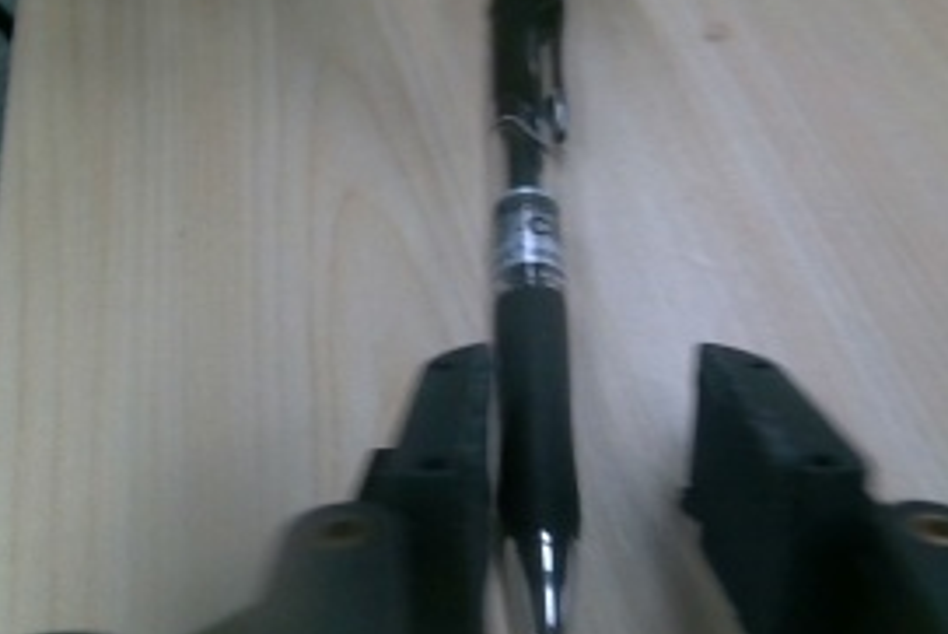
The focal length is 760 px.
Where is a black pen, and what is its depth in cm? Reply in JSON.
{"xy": [536, 485], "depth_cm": 10.2}
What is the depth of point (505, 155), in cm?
14.4
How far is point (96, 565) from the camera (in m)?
0.115
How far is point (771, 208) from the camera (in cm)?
13.6
